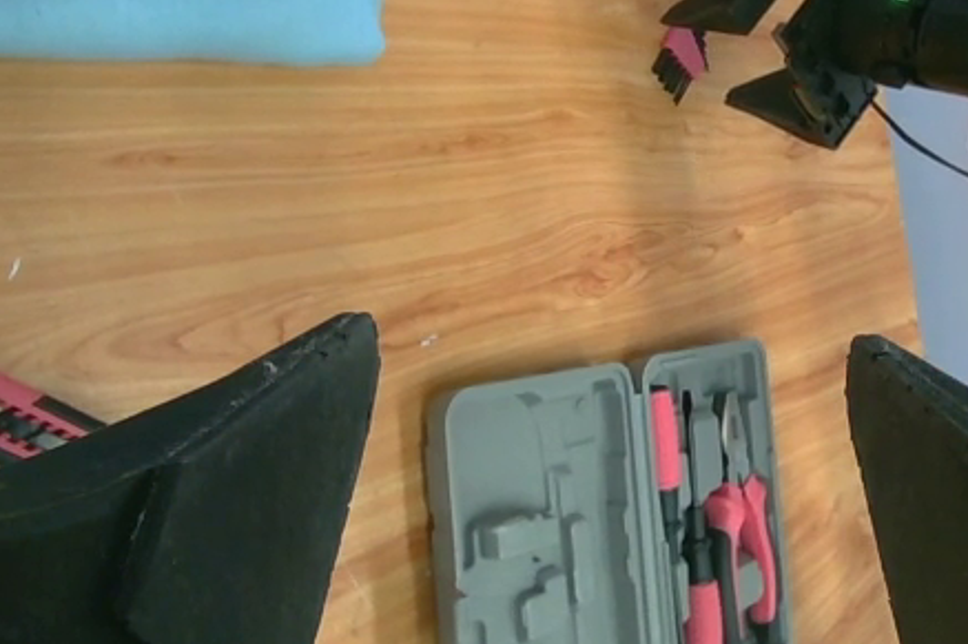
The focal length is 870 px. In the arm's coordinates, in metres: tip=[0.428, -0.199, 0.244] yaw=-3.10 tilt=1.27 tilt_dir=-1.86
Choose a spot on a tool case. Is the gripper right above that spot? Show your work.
Tool case: at (561, 585)
Going straight down, the gripper lands at: (142, 385)
Offset right in the image ≈ 0.197 m
Offset up in the image ≈ -0.080 m
Image right, in the arm's axes = (cos(yaw), sin(yaw)) = (cos(-3.10), sin(-3.10)) = (-0.999, -0.042)
Image up, in the arm's axes = (-sin(yaw), cos(yaw)) = (0.042, -0.999)
Move = offset right · image right + offset up · image up = 0.197 · (-0.999, -0.042) + (-0.080) · (0.042, -0.999) = (-0.200, 0.072) m
New position = tip + move = (0.428, -0.199) + (-0.200, 0.072) = (0.228, -0.127) m
Distance to move = √((-0.200)² + 0.072²) = 0.213 m
Lined up (within 0.02 m)? 0.213 ≥ 0.02, so no
